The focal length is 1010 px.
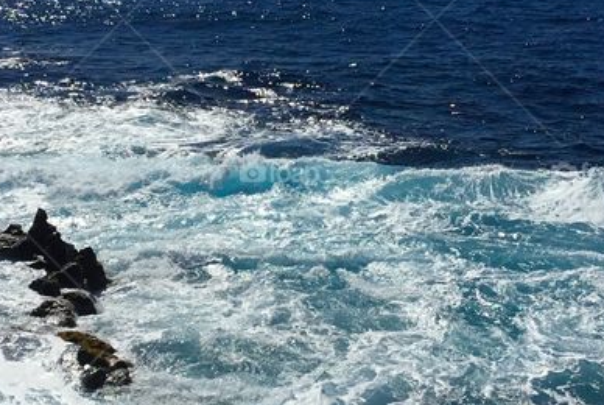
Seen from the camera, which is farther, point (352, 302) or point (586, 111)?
point (586, 111)

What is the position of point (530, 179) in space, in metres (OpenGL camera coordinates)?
(6.98, 0.69, -31.53)

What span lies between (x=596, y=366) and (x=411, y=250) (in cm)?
698

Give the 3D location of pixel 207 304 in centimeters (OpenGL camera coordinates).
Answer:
(-212, -229, -2265)

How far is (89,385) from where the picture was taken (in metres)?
18.8

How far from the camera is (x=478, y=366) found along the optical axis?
65.9ft

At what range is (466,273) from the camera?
971 inches

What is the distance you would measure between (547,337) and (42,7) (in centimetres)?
5946

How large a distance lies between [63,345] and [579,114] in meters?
26.4

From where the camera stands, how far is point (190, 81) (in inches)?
1819

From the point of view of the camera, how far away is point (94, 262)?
23.7m

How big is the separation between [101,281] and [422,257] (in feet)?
26.3

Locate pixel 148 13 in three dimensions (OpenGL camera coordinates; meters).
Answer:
(-10.58, 13.02, -69.33)

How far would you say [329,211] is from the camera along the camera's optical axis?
29174 mm

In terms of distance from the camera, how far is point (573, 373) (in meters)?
20.0

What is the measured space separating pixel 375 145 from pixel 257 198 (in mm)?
7310

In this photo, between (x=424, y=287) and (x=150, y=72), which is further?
(x=150, y=72)

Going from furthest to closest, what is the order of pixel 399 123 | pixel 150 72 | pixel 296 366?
pixel 150 72, pixel 399 123, pixel 296 366

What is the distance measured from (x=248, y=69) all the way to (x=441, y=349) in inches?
1216

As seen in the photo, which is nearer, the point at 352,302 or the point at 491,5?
the point at 352,302

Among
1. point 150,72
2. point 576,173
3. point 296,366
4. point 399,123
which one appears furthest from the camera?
point 150,72

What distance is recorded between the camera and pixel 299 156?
3440 centimetres

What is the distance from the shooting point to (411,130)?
126ft
